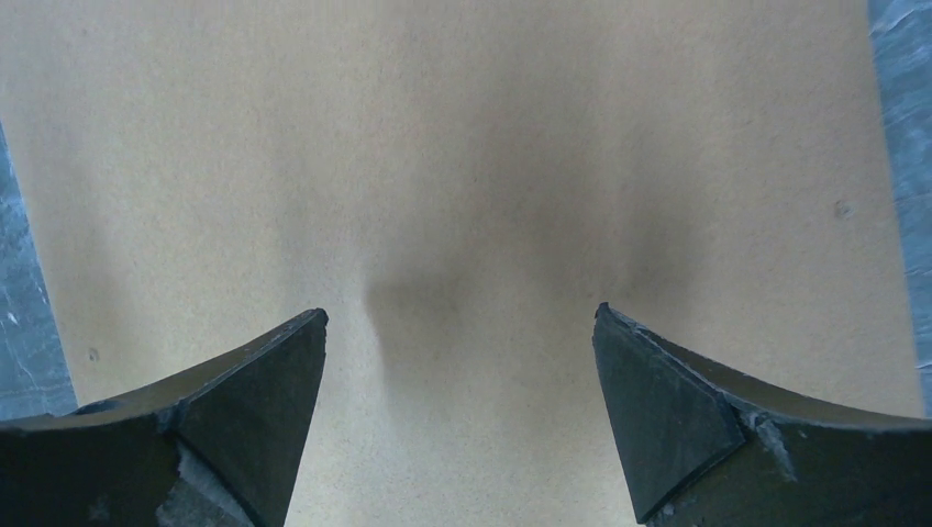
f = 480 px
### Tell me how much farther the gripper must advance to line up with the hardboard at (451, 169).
0.049 m

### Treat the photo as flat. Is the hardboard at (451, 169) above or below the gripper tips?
Above

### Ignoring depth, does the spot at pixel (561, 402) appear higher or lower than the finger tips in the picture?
Lower

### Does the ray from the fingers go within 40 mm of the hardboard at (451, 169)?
Yep

